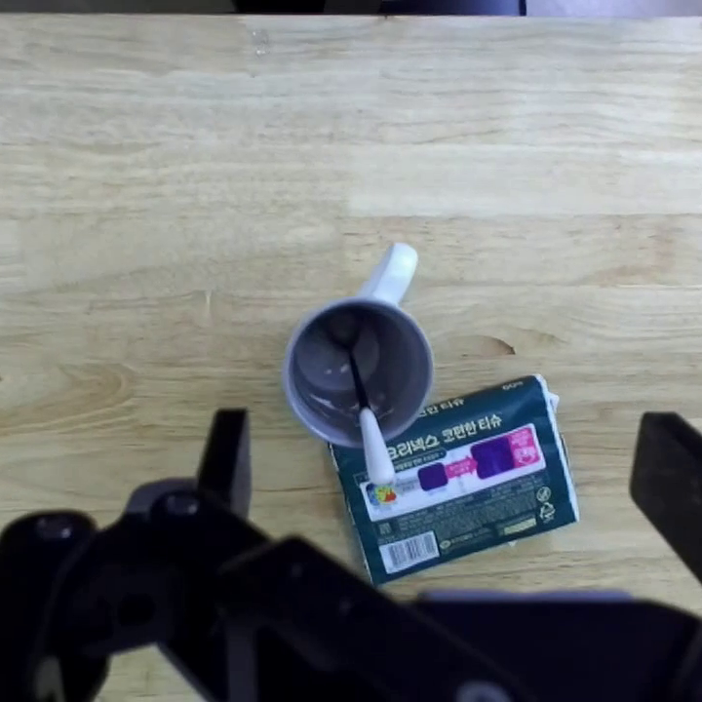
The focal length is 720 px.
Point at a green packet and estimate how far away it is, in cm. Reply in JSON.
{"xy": [463, 487], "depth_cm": 50.3}
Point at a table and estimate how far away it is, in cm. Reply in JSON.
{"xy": [75, 244], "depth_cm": 50.0}
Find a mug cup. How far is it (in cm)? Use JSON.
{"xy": [412, 375], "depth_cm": 42.0}
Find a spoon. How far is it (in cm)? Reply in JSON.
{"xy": [373, 440], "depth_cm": 38.2}
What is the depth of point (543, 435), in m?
0.505
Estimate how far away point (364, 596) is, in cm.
8.8
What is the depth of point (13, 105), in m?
0.487
